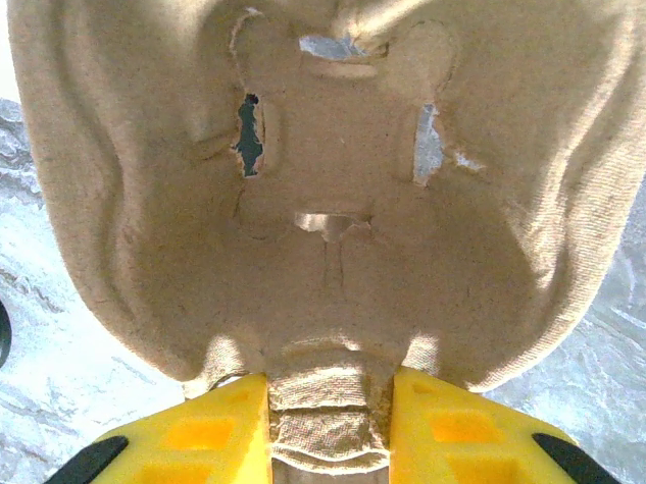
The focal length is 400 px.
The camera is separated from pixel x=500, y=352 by 3 in.
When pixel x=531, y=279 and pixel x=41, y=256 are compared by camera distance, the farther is pixel x=41, y=256.
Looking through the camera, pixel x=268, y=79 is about 4 in away.
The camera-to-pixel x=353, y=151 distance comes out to 4 in.
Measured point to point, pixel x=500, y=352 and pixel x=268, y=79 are 3 in apart.
